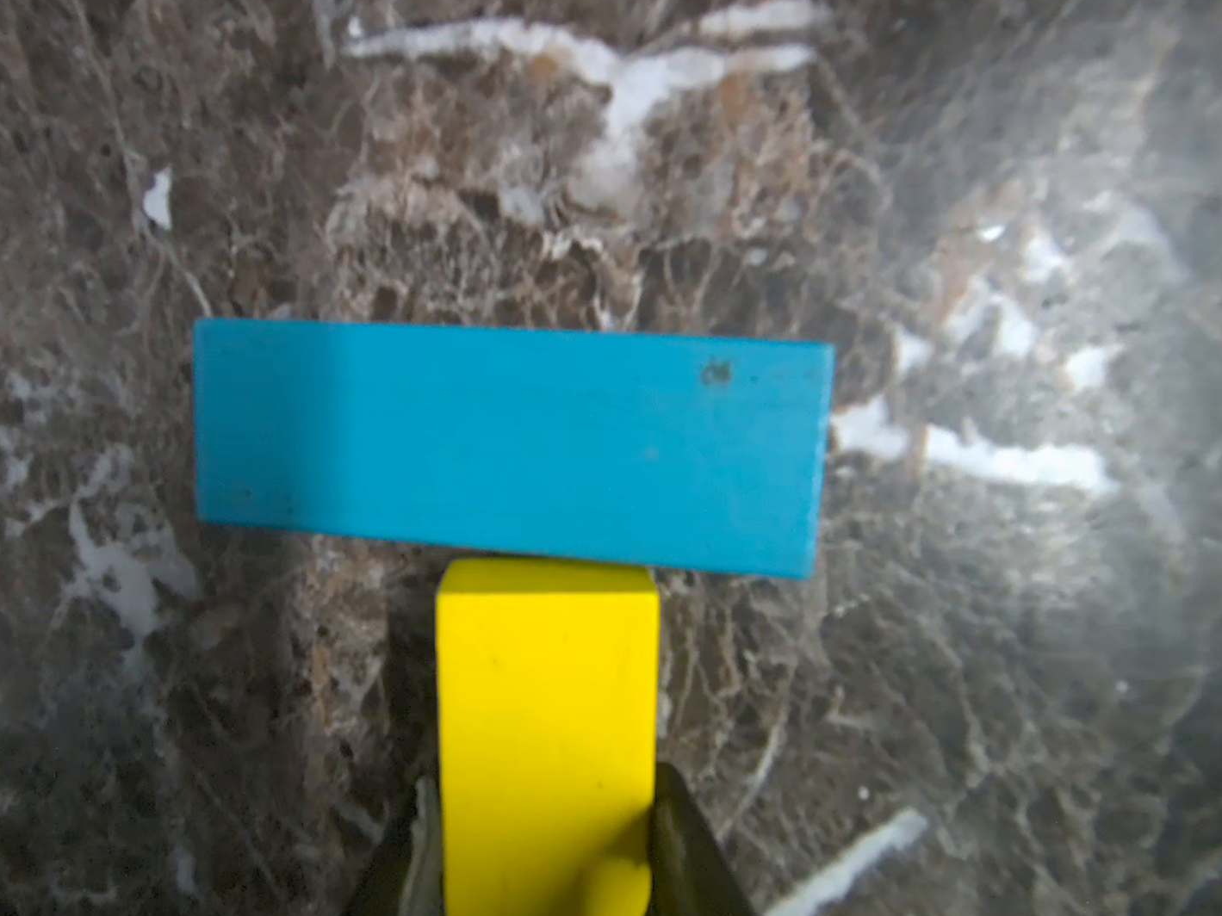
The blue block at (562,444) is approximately 3 cm in width.
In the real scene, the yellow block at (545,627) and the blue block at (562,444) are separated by 2 cm, point to point.
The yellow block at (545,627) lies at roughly 8 cm from the camera.
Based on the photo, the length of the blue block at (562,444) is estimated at 9 cm.
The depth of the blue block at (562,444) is 8 cm.
